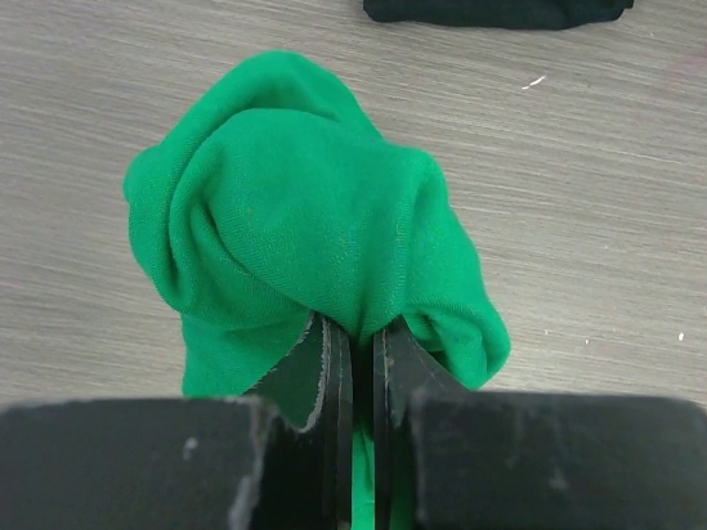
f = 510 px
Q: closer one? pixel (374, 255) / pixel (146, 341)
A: pixel (374, 255)
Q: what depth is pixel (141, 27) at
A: 15.4 inches
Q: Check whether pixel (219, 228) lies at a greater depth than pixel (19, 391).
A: no
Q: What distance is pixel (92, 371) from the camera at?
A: 15.1 inches
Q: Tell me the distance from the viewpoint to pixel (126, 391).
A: 15.2 inches
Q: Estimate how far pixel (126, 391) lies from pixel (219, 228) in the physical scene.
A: 12.0 inches
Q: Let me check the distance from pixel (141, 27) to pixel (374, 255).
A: 14.5 inches
